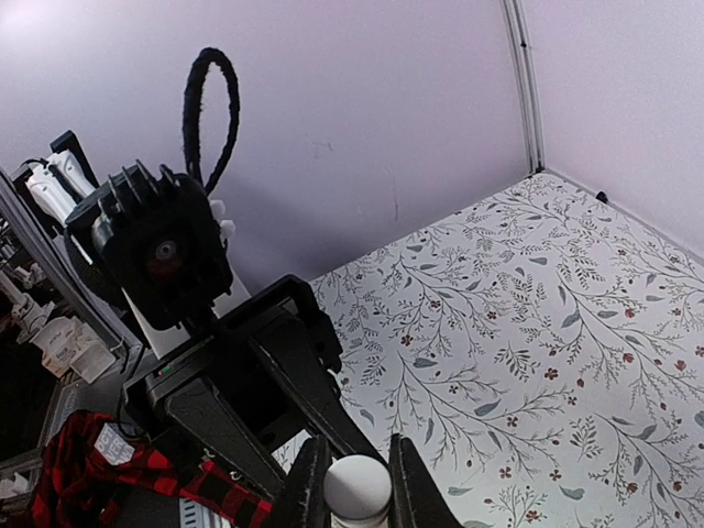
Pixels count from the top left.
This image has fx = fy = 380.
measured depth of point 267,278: 0.753 m
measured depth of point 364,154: 0.681 m
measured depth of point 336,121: 0.633 m
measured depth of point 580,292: 0.472 m
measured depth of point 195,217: 0.100 m
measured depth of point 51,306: 1.028 m
